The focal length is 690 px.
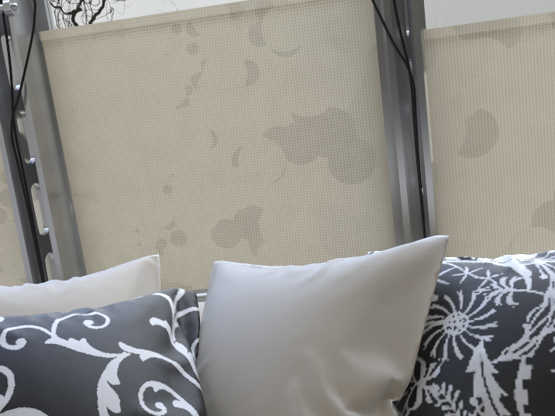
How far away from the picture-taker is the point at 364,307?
3.99ft

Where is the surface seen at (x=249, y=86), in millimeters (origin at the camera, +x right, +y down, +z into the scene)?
(-107, -470, 2654)

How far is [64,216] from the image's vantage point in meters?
2.80

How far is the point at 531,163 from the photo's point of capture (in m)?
2.63

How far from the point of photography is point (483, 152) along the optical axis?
8.66ft

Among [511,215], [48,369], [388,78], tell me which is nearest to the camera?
[48,369]

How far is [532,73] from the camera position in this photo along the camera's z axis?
8.40 ft

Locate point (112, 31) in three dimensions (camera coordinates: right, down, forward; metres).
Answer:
(-0.64, -0.69, 2.65)

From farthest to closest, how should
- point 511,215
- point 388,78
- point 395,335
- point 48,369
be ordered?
point 511,215 > point 388,78 > point 395,335 > point 48,369

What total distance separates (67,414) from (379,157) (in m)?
1.86

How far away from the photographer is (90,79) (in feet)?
8.86

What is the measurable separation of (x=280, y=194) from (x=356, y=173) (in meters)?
0.31

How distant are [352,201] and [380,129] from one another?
0.30 meters

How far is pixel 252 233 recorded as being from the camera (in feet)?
9.14

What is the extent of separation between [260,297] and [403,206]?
4.43 feet

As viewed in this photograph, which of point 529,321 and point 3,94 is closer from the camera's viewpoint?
point 529,321

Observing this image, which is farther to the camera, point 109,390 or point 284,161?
point 284,161

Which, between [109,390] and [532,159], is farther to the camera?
[532,159]

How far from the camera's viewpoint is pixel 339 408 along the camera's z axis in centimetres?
111

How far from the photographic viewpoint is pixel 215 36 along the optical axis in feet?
8.61

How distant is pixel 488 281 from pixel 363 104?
150 centimetres

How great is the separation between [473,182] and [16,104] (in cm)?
176

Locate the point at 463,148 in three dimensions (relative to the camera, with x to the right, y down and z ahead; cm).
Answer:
(71, -23, 264)
